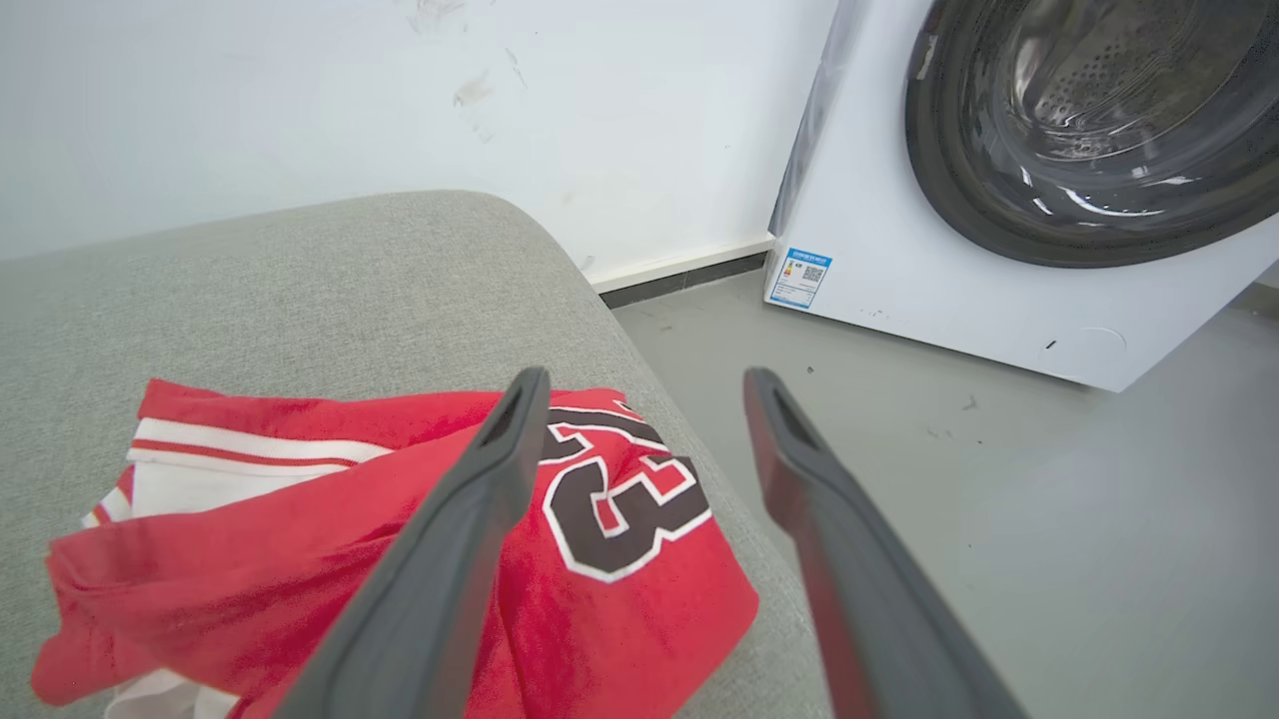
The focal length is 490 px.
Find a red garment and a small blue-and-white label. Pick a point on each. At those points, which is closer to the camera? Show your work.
Red garment: at (299, 559), depth ≈ 13.4 cm
Small blue-and-white label: at (799, 277), depth ≈ 84.5 cm
Comparison: 13.4 < 84.5
Closer to the camera: red garment
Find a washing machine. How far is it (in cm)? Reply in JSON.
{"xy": [900, 309], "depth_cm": 85.1}
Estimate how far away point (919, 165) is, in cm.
66.9
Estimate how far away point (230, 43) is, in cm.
41.5
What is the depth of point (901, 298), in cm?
83.7
